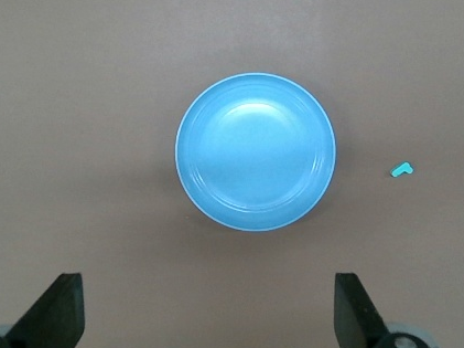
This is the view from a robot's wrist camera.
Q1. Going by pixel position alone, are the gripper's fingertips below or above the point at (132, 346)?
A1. Above.

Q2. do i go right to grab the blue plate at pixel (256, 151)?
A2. Yep.

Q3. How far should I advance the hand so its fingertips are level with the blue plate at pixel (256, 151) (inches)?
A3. 14.9 inches.

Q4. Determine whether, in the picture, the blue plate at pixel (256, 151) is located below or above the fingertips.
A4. Above.

